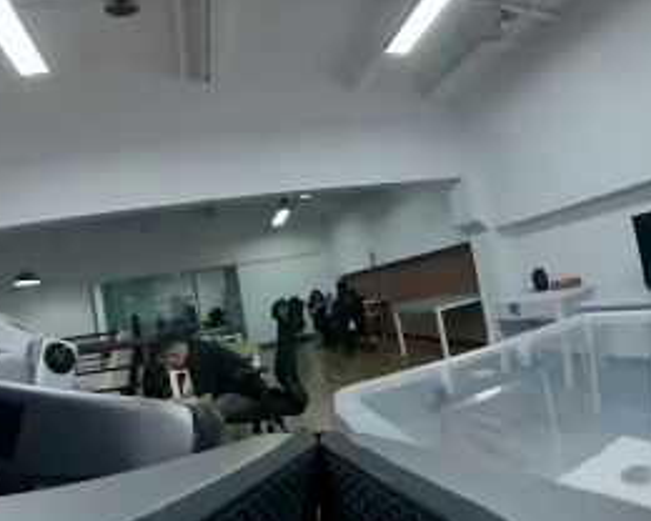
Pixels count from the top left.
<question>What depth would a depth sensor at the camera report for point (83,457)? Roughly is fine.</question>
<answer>0.1 metres.</answer>
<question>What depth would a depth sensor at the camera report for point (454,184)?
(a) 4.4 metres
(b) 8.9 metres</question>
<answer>a</answer>
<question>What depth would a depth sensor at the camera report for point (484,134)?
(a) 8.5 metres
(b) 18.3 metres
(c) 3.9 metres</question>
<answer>c</answer>
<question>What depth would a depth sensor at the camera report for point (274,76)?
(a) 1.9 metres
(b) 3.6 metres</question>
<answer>b</answer>
